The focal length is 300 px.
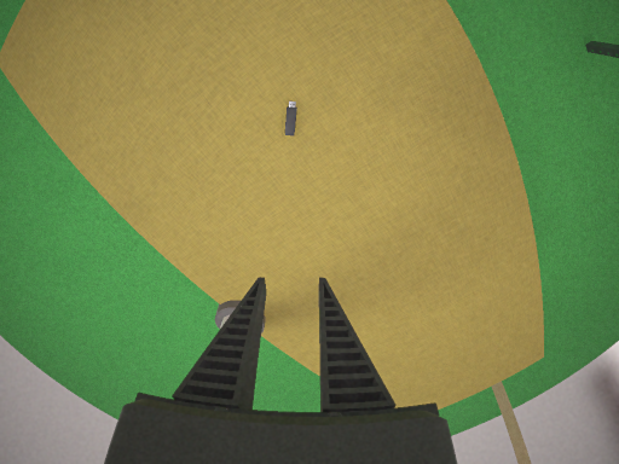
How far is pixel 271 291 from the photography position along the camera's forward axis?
0.476 metres

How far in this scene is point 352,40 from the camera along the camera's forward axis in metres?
0.276

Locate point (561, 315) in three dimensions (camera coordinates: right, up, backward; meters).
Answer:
(2.061, -0.687, -1.742)

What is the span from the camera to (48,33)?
0.758 ft

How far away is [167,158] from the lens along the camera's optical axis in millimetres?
350

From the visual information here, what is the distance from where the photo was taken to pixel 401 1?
9.75 inches

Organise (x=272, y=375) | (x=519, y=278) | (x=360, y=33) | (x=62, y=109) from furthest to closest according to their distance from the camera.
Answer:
1. (x=272, y=375)
2. (x=519, y=278)
3. (x=62, y=109)
4. (x=360, y=33)

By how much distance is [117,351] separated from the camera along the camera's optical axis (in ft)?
6.258

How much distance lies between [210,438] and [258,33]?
13.56 inches

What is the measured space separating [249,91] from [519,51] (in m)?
1.186

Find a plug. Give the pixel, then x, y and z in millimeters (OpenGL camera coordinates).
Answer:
[290, 119], at (-21, 129, -321)

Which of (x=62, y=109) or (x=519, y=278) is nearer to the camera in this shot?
(x=62, y=109)

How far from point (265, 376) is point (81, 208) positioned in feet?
5.372

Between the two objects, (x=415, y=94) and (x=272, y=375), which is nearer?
(x=415, y=94)

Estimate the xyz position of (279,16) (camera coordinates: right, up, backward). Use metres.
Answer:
(-0.032, 0.233, -0.261)

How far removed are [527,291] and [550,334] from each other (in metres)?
2.273

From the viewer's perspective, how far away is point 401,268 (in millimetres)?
451

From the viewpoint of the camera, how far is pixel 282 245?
425mm
